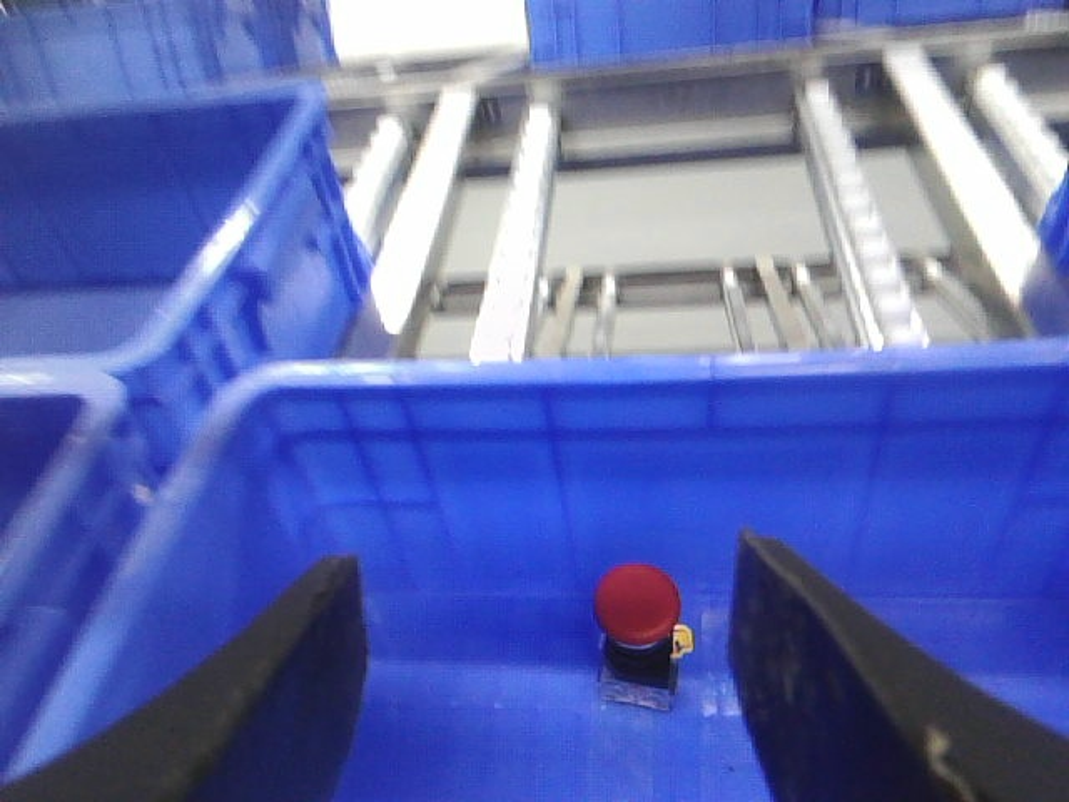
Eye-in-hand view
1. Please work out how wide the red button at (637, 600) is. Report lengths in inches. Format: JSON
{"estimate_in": 1.5}
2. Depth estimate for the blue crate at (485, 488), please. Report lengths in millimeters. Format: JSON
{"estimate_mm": 397}
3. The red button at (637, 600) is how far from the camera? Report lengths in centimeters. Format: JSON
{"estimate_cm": 36.5}
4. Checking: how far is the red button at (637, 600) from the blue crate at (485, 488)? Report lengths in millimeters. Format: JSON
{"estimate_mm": 89}
